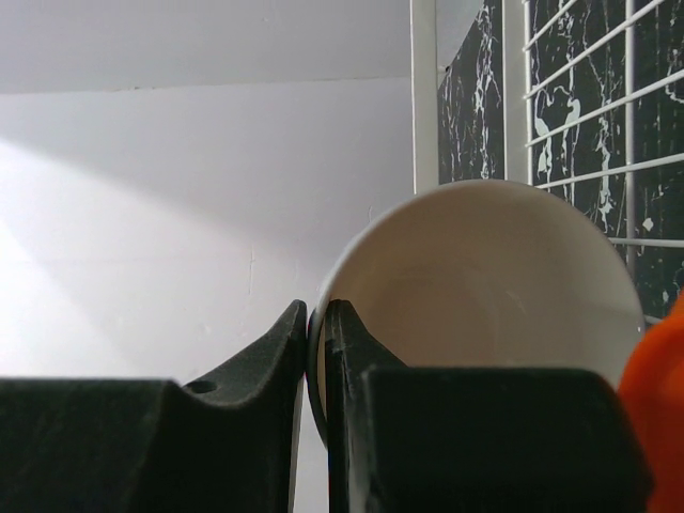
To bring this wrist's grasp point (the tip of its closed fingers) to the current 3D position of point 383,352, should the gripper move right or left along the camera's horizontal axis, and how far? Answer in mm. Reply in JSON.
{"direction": "right", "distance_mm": 17}

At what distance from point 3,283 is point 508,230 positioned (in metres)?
0.91

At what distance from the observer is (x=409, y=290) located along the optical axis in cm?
18.4

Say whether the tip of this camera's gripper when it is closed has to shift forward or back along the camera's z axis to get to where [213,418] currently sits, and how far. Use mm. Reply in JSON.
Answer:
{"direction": "back", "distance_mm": 105}

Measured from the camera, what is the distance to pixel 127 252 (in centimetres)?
75.1

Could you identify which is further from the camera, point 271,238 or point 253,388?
point 271,238

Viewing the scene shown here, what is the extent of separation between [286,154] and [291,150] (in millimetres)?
10

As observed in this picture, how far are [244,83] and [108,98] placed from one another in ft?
0.79

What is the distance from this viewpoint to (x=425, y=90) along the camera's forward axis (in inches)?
9.15

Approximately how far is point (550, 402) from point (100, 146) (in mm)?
856

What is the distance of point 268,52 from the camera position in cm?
62.1

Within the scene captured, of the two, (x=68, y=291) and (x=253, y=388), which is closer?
(x=253, y=388)

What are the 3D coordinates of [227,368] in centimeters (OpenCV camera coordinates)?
(-2.3, 2.2, 8.5)

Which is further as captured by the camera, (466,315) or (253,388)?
(466,315)

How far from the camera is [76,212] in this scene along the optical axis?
0.75m

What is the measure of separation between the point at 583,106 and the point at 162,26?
0.53 m

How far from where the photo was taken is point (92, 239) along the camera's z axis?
0.75 m

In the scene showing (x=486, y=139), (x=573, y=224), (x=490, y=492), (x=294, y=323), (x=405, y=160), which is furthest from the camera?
(x=405, y=160)

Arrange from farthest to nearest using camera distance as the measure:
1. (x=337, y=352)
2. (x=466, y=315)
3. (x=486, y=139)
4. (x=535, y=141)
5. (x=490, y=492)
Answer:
(x=486, y=139)
(x=535, y=141)
(x=466, y=315)
(x=337, y=352)
(x=490, y=492)

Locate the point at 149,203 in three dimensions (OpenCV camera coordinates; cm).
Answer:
(-34.3, -10.1, 74.2)

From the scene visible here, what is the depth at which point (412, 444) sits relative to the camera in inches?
1.27

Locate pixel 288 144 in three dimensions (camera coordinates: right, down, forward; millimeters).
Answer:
(-95, -200, 726)

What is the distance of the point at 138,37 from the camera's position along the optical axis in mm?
572

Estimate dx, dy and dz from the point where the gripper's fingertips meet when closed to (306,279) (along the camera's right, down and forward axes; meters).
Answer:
(-0.057, 0.017, 0.598)

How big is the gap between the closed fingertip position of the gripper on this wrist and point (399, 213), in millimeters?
44

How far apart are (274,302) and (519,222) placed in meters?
0.62

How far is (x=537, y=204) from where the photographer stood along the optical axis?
15.8 cm
